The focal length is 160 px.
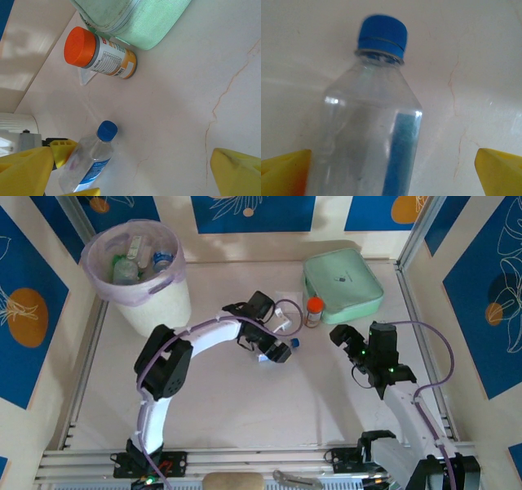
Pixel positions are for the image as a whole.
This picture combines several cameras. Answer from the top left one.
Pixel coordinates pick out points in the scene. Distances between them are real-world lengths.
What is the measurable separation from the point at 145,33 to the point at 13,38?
19.29 inches

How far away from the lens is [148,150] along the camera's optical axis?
0.243 meters

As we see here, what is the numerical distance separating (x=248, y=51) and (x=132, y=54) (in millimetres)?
159

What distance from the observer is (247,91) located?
0.169m

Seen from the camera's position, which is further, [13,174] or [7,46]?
[7,46]

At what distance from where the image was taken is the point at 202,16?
0.687ft

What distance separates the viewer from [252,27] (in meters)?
0.172

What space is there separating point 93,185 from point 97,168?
69mm

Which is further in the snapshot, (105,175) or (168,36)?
(105,175)

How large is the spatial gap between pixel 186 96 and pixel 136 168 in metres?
0.137

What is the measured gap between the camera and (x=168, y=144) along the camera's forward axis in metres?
0.223

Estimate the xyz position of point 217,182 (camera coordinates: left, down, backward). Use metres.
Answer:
(-0.049, 0.047, -0.089)

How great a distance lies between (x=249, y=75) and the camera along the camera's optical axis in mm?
170

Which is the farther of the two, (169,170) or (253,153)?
(169,170)

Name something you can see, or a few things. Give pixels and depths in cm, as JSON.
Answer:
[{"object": "orange-capped jar", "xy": [100, 53], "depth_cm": 21.7}, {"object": "green case", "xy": [139, 20], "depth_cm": 20.0}]

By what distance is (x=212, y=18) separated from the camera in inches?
7.89

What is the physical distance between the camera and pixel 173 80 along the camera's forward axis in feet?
0.750

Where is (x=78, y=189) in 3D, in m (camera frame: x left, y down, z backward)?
(0.093, 0.166, -0.289)
